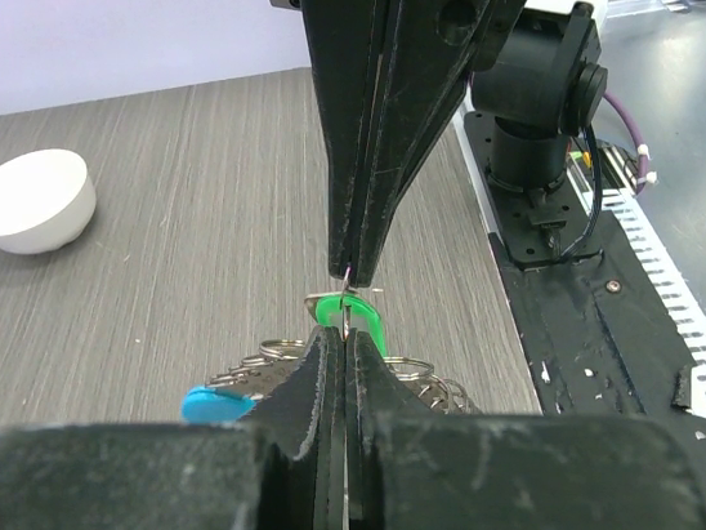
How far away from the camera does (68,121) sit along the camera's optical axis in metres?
0.617

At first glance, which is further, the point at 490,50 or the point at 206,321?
the point at 206,321

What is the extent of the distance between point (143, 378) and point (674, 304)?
15.30 inches

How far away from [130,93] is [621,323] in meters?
0.613

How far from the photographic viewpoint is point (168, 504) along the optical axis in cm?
3.1

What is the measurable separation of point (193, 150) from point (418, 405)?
1.690 ft

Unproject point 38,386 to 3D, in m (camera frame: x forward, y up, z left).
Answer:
(0.381, -0.092, 0.241)

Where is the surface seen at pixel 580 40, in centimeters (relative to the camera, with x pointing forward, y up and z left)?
(32.1, 14.2, -14.4)

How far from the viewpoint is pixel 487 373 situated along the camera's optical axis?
34.2 cm

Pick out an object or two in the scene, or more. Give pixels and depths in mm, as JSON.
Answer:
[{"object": "tiny green-headed metal key", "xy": [353, 317], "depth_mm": 158}]

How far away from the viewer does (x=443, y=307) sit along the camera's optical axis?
1.246ft

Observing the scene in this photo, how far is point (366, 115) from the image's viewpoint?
0.412 feet

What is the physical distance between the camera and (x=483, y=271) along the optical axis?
15.60 inches

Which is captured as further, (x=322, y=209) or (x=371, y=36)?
(x=322, y=209)

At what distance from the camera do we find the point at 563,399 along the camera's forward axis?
32.3 cm

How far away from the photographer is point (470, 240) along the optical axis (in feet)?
1.372

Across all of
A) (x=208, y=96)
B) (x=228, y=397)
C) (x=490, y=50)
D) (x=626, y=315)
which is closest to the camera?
(x=490, y=50)

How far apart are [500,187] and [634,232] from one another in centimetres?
11.1
